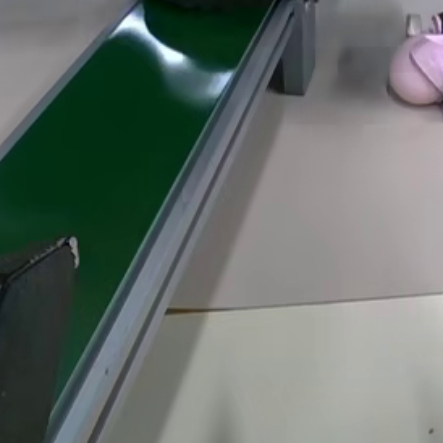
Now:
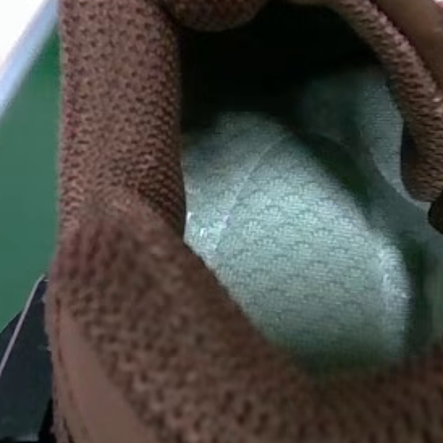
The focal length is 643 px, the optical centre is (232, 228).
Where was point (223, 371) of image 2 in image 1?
out of view
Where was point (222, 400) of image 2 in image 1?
out of view
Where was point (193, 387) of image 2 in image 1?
out of view
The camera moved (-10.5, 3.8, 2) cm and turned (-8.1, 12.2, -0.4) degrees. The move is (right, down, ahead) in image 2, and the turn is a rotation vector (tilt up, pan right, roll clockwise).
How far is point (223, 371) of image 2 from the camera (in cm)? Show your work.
Match in image 1: out of view, so can't triangulate
Depth by eye ~ 5.4 cm
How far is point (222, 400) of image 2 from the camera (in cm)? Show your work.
Match in image 1: out of view, so can't triangulate
Depth by eye ~ 5.3 cm
